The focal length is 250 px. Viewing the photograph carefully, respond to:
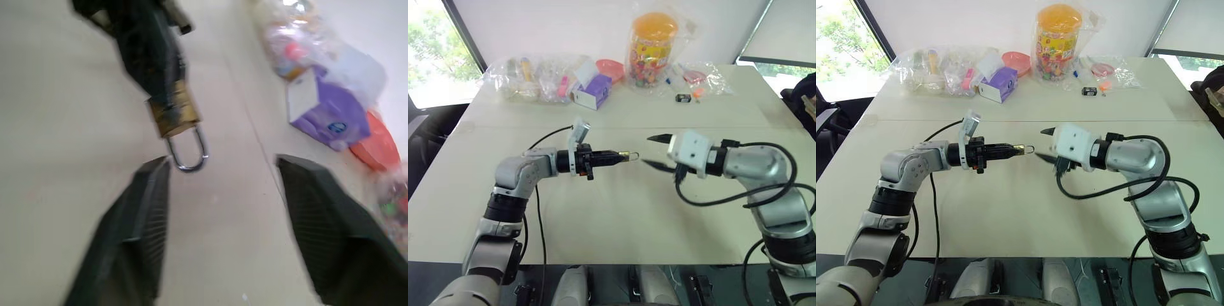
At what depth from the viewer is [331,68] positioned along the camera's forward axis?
37.0cm

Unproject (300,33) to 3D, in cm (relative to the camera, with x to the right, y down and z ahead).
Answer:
(17.3, -20.7, 43.2)

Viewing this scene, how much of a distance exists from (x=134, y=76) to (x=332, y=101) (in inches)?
12.52

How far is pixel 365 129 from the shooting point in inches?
14.56

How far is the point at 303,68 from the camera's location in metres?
0.413

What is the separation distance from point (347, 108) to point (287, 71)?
11.3cm

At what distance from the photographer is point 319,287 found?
0.071m

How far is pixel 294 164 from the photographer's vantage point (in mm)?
85

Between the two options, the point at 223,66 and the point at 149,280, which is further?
the point at 223,66

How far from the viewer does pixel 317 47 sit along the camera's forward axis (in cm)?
42.1

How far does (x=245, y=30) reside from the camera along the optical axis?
1.615 feet

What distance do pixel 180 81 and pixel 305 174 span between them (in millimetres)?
88

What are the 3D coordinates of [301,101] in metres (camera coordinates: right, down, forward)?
(0.151, -0.077, 0.376)

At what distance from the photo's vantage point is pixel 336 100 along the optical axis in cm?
36.3

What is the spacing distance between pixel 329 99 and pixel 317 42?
0.132 meters

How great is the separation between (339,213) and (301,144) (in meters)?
0.371

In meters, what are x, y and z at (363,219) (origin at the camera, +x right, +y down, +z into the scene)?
(0.040, 0.016, 0.061)

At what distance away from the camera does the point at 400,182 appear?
14.61 inches

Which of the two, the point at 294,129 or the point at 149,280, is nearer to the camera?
the point at 149,280

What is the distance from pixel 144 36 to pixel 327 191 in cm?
11.2

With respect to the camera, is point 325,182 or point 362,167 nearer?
point 325,182
